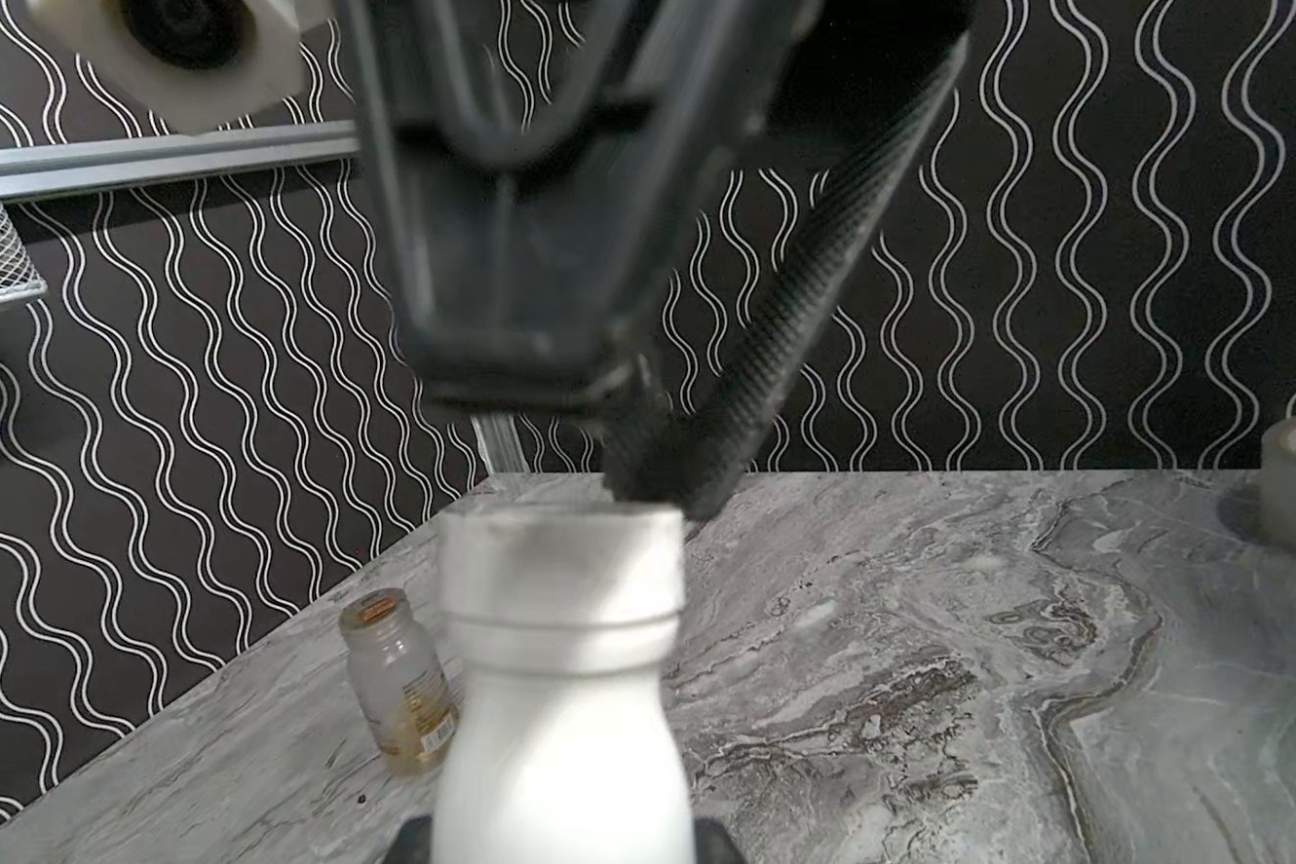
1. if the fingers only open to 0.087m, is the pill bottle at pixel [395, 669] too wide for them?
No.
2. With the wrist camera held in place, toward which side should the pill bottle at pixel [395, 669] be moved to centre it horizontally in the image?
right
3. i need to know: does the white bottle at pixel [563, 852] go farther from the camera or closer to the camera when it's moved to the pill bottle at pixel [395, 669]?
farther
